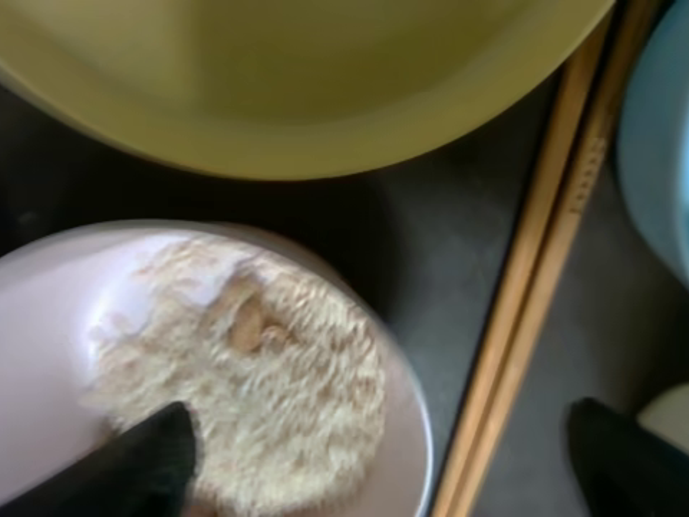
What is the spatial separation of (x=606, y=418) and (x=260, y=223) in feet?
0.33

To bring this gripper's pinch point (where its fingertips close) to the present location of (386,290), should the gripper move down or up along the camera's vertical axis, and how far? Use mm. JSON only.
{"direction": "up", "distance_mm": 24}

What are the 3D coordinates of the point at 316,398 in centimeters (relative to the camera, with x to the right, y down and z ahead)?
(-0.9, 4.4, 14.8)

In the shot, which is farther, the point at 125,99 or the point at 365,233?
the point at 365,233

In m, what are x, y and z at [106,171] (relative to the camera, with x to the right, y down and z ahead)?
(-0.067, -0.025, 0.137)

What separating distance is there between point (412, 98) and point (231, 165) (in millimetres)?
50

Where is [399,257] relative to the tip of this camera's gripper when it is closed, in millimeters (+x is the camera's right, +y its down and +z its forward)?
(11, -34, 48)

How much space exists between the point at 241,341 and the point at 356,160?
6.6 cm

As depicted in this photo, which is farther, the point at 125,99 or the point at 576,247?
the point at 576,247

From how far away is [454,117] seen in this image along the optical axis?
0.378 feet

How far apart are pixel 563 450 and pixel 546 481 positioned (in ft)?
0.05

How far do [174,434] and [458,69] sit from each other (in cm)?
10.7

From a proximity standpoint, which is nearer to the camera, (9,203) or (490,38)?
(490,38)

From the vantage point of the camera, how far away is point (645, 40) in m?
0.12

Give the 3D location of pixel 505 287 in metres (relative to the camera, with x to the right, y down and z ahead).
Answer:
(0.051, 0.009, 0.143)

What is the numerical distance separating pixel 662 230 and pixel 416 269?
0.07 m

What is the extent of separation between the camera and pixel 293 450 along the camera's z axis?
15.2cm

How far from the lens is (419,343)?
0.15 metres

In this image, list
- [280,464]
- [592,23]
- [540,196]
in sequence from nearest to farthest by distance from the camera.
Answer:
[592,23] → [540,196] → [280,464]

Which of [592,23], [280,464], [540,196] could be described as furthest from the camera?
[280,464]

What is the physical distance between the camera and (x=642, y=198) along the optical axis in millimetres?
111

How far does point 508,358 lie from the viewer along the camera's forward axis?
0.498 feet

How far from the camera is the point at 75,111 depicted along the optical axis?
11.4cm

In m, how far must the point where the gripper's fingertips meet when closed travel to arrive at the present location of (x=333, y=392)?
0.05

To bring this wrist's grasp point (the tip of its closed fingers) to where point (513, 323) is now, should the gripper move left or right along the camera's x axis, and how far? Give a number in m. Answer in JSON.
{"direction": "right", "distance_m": 0.049}

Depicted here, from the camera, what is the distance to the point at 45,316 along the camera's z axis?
123 millimetres

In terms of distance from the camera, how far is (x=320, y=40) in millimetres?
122
